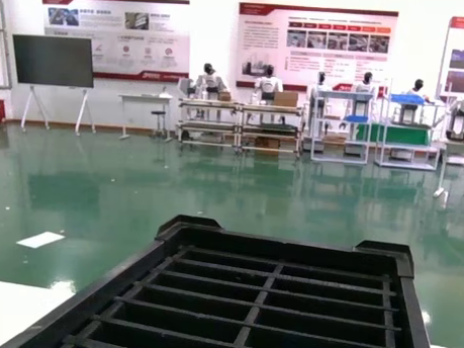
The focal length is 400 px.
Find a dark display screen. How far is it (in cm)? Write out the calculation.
Location: (53, 60)
Endpoints: (14, 58), (92, 63)
Size in pixels = √((92 - 14)² + (63 - 58)²) = 78 px
Physical size ≈ 124.4 cm
Depth = focal length × physical size / size in pixels = 400 × 124.4 / 78 = 637.9 cm
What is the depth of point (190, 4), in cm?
602.0
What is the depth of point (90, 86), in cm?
623.0
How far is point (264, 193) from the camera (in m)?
4.122
